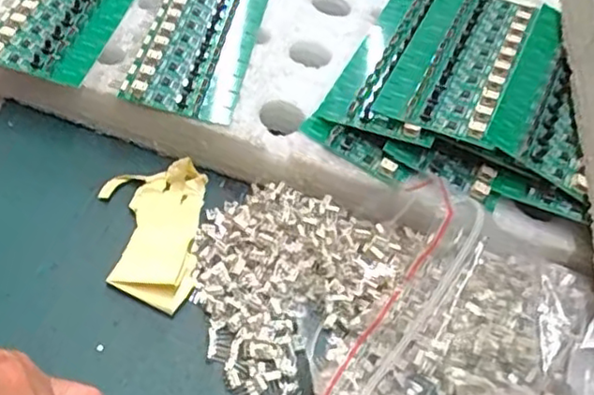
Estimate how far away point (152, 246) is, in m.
0.321
